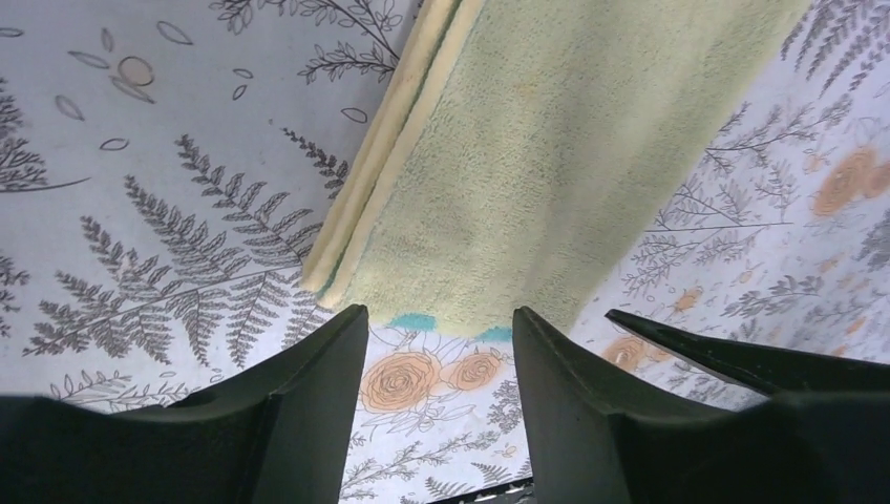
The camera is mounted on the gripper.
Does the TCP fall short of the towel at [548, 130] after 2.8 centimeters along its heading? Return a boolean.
true
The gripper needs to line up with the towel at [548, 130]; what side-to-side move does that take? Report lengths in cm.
right: 3.9
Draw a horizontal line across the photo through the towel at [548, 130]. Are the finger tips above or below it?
below
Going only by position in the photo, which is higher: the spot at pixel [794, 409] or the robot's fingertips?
the robot's fingertips
